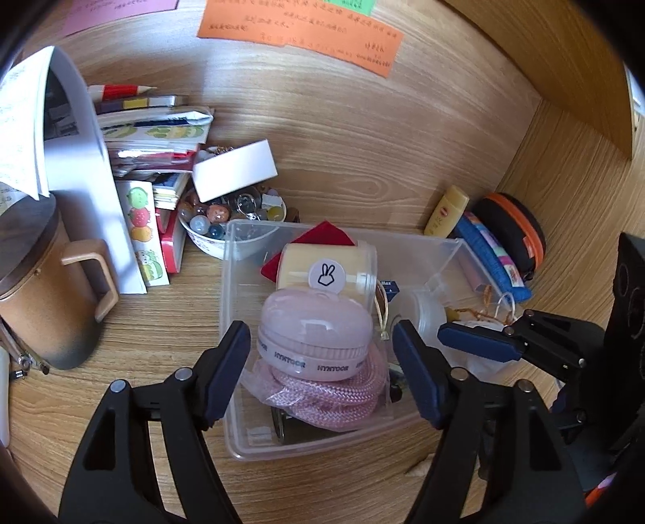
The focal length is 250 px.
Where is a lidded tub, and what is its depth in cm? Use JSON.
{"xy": [326, 264], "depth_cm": 13.3}
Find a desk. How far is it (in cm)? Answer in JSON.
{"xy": [363, 153], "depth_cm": 28.6}
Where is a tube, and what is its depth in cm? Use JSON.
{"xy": [448, 210], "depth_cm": 34.4}
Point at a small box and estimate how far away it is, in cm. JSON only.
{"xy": [234, 169], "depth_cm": 18.6}
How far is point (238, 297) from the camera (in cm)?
21.8
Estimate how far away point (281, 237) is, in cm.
20.6
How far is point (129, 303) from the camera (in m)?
0.173
